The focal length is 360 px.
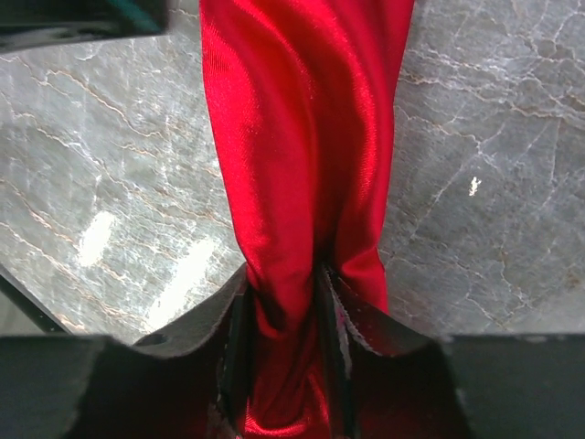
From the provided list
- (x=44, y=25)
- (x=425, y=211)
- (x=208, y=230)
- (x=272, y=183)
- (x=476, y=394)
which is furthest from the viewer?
(x=208, y=230)

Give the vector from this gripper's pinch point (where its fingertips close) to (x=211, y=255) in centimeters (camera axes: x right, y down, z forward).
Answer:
(-3.7, -0.3, 2.7)

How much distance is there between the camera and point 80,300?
0.228 m

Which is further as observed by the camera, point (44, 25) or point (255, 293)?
point (255, 293)

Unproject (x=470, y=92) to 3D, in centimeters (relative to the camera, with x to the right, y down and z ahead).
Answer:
(5.8, -4.1, 11.5)

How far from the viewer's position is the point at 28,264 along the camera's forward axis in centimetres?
23.6

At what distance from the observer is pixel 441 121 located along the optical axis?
12.1 centimetres

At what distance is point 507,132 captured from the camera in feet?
0.377

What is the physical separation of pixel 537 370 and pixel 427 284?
114 millimetres

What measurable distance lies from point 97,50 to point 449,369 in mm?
189

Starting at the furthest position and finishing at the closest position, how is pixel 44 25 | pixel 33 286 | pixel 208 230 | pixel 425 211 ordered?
pixel 33 286
pixel 208 230
pixel 425 211
pixel 44 25

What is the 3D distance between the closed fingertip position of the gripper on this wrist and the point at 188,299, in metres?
0.072

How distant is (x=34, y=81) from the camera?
18.2 centimetres

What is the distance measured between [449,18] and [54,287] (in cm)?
26.2

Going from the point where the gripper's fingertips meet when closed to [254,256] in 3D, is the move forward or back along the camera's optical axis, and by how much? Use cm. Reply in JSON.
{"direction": "back", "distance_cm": 3.5}

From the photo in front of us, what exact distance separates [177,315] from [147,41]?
0.138 m

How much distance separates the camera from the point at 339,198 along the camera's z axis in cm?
11.6

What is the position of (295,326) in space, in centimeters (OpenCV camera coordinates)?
(0.2, 3.7, 12.5)

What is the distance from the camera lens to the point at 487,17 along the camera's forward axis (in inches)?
4.23

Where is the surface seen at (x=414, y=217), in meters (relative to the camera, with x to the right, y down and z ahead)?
(0.047, -0.001, 0.135)

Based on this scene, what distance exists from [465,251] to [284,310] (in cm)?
7.0

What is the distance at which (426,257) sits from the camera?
0.138 meters

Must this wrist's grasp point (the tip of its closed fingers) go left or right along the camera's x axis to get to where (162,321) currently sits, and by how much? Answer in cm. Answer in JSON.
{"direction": "left", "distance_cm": 7.2}

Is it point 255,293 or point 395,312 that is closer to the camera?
point 255,293

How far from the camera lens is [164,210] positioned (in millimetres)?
178

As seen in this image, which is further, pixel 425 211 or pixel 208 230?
pixel 208 230

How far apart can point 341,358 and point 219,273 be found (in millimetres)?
114
